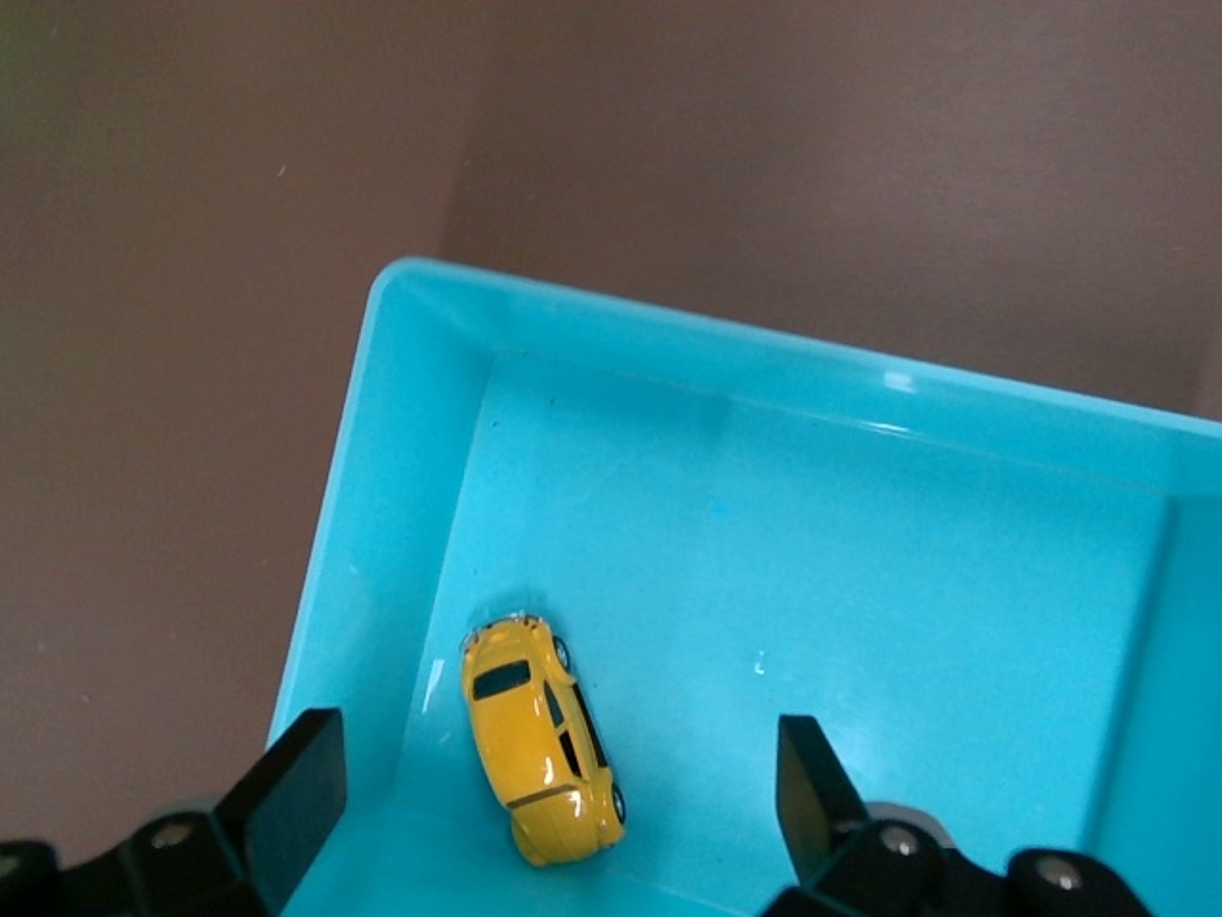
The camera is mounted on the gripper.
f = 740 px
A grasp on the yellow beetle car requires a jaw opening of about 48 millimeters.
From the turquoise bin near (957,564) to the yellow beetle car near (537,740) it is 189 millimeters.
From where the picture was taken, the turquoise bin is about 309 millimeters away.
